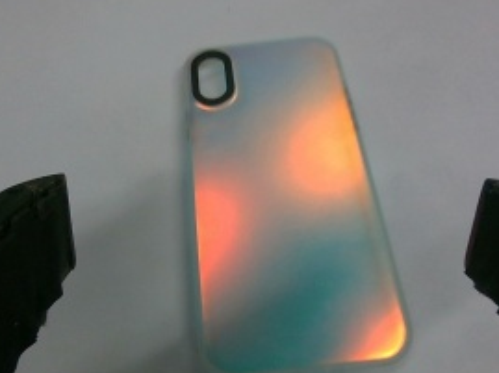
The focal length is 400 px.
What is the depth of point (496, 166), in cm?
17.3
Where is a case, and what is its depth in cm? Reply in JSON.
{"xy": [294, 206], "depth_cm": 17.0}
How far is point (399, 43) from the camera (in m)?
0.20
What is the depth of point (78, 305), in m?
0.16
